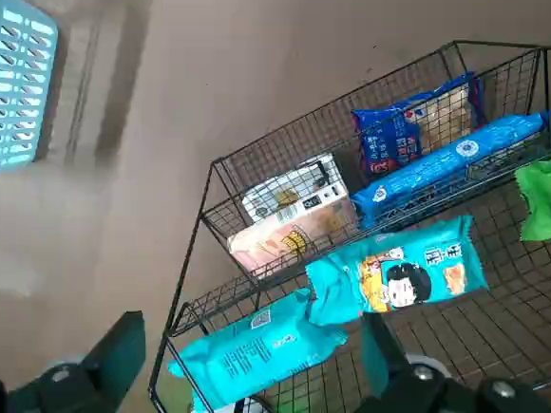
What's the remaining forward stroke to the boxed snack seen at (290, 214) in inches? Digits only.
=> 10.9
Is the arm lined up on the boxed snack seen at (290, 214), give or take 0.5 in?
=> No
